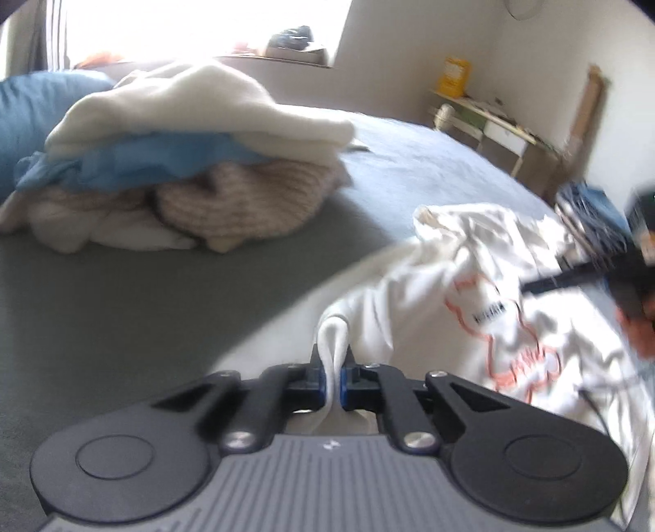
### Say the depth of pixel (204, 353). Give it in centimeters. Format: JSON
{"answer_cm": 21.4}

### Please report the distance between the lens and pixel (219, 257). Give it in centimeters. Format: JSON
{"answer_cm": 29.1}

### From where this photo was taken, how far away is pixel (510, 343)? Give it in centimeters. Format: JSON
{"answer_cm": 27.7}

